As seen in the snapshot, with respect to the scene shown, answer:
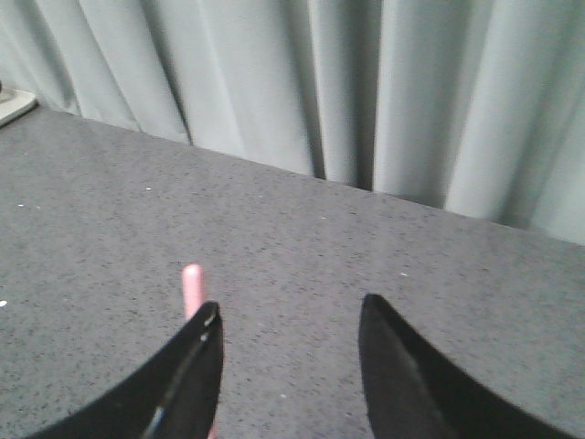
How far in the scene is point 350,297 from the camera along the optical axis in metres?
0.413

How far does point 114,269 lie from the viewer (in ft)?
1.558

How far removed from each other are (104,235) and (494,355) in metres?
0.414

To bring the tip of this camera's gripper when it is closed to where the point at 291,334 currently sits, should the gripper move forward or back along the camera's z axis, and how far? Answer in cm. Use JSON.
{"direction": "forward", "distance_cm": 27.6}

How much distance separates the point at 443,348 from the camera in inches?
14.43

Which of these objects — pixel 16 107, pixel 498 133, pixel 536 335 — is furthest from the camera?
pixel 16 107

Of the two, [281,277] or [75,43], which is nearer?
[281,277]

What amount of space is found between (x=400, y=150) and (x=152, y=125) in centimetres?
36.1

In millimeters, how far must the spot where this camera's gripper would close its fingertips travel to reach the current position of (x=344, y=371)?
267

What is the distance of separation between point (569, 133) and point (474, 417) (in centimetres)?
42.0

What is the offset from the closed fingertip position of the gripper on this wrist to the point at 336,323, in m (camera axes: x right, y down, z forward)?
(0.038, 0.068, 0.279)

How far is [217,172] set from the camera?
58.2 centimetres

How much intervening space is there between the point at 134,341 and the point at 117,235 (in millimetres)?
152

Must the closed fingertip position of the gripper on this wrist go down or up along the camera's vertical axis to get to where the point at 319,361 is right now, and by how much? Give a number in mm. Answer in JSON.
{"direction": "down", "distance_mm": 93}

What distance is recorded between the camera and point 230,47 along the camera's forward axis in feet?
1.583

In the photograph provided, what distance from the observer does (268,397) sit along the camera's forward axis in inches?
13.88

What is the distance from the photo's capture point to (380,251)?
45.1 centimetres

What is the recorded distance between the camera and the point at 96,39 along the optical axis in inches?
22.57

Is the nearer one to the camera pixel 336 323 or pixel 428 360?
pixel 428 360

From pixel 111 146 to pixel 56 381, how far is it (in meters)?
0.370

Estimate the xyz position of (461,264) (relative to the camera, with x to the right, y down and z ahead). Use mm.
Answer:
(162, 53, 428)

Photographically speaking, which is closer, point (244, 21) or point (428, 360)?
point (428, 360)

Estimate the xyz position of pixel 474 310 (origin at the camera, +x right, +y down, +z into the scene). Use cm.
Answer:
(15.9, 8.7, 39.0)

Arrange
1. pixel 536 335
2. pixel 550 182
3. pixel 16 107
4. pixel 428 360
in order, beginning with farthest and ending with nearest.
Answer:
1. pixel 16 107
2. pixel 550 182
3. pixel 536 335
4. pixel 428 360

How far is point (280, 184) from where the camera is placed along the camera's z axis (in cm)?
55.0

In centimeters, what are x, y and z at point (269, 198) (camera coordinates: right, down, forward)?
(-2.4, -1.2, 53.2)

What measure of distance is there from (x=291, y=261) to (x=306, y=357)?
10.8cm
